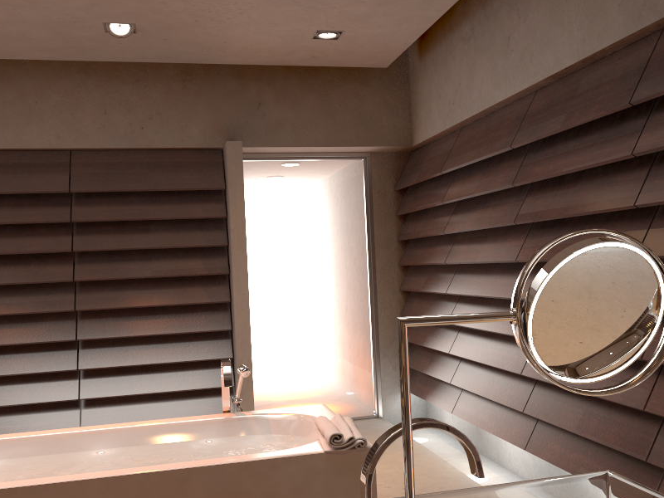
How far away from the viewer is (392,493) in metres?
3.69

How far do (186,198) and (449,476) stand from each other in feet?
8.15

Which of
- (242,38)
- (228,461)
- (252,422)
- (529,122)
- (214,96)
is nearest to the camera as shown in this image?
(228,461)

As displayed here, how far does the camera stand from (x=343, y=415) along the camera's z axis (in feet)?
17.9

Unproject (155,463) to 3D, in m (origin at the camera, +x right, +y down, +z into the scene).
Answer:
(-0.70, 0.85, 2.93)

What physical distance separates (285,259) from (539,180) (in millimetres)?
2303

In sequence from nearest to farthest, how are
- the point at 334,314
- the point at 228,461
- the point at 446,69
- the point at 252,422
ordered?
the point at 228,461 < the point at 252,422 < the point at 446,69 < the point at 334,314

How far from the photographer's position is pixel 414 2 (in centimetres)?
380

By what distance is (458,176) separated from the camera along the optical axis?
4.55 meters

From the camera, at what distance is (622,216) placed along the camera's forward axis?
2912 millimetres

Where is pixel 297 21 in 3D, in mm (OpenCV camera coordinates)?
(-186, -1237, 4033)

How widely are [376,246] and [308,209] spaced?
0.58m

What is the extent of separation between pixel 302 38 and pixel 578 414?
2602mm

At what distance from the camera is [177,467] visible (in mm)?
2523

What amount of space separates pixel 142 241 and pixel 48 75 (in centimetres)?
122

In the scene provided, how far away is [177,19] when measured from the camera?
155 inches

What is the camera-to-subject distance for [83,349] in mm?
4811

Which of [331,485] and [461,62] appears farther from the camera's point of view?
[461,62]

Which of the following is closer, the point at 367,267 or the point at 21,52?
the point at 21,52

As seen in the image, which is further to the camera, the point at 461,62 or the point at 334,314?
the point at 334,314

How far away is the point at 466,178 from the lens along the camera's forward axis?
437 centimetres

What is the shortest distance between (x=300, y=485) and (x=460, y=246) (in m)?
2.24

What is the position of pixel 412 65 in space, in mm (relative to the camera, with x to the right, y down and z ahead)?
(581, -1310, 5278)
